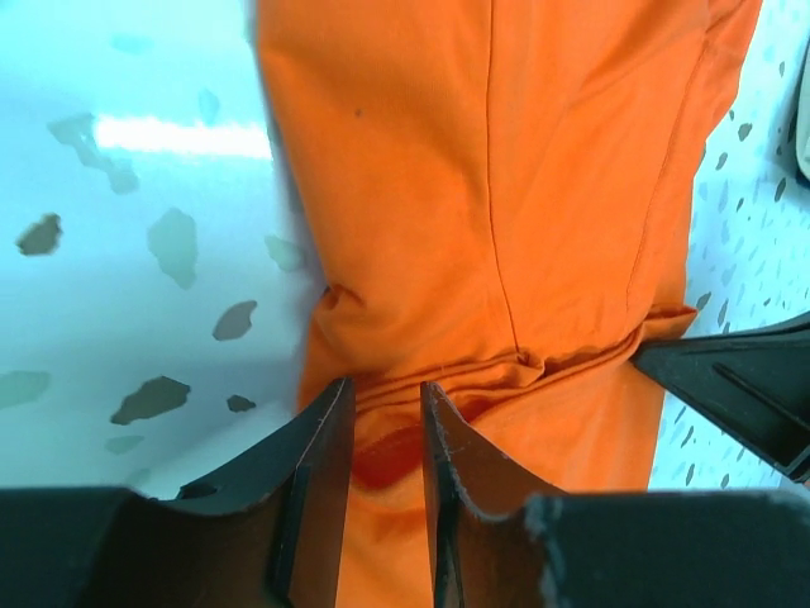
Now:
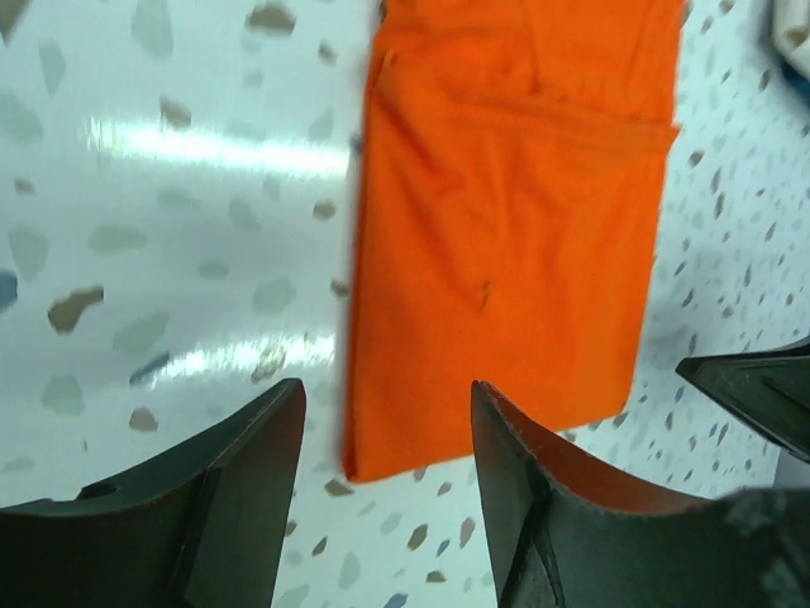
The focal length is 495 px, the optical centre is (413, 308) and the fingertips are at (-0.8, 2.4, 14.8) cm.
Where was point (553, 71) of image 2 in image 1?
[539, 328]
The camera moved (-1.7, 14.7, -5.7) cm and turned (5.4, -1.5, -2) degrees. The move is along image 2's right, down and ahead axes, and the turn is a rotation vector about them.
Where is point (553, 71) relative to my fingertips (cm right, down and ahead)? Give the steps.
Match in image 1: (539, 328)
Lens distortion: small
Without the rotation = (539, 328) rotated by (-5.4, 1.5, 2) degrees = (552, 380)
Parallax in y = 380 - 71 = 309 px
Pixels from centre = 380 - 308 = 72 px
Depth = (focal length · move down - pixels from centre · move ahead) / parallax = (495 · 14.7 - 72 · (-5.7)) / 309 = (7276.5 - (-410.4)) / 309 = 7686.9 / 309 = 24.9 cm
Right of the camera = (x - centre x) · depth / focal length = (553 - 413) · 24.9 / 495 = 7.0 cm
Down from the camera = (y - centre y) · depth / focal length = (71 - 308) · 24.9 / 495 = -11.9 cm
From the fingertips = (right, down, depth) - fingertips = (7.0, -11.9, 24.9) - (-0.8, 2.4, 14.8) = (7.8, -14.3, 10.1) cm
Between the fingers? no
